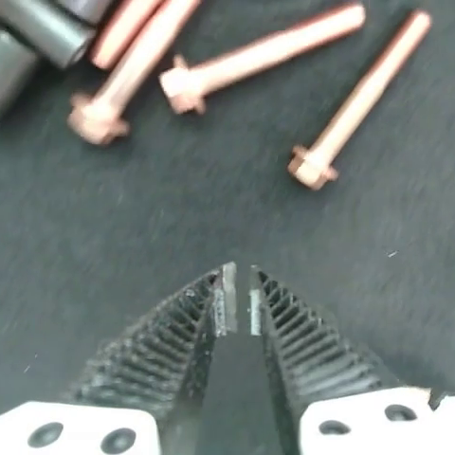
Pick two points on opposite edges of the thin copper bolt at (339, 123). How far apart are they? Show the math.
Real size ≈ 5.8 cm
Opposite edges: (303, 182), (392, 39)
Apparent size = √((392 - 303)² + (182 - 39)²) = 168 px
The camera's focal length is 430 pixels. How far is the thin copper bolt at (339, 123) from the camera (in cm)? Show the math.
Distance from the camera = focal length · real size / apparent size = 430 · 5.8 / 168 = 14.8 cm
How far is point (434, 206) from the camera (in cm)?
17.4
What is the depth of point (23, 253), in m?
0.173
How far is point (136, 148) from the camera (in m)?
0.159
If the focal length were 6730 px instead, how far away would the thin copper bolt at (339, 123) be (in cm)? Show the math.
Distance from the camera = focal length · real size / apparent size = 6730 · 5.8 / 168 = 232.3 cm
